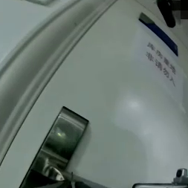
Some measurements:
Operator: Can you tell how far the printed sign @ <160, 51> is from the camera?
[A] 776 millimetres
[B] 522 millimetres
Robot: [B]
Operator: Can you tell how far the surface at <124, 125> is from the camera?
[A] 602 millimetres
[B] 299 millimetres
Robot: [B]
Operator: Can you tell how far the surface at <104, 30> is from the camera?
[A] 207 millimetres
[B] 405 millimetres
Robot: [B]
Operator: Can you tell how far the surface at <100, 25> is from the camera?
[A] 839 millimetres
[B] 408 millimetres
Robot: [B]
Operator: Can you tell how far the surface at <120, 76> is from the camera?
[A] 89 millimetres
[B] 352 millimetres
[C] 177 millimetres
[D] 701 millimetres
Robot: [B]
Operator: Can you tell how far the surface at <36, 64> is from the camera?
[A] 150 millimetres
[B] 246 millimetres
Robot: [B]
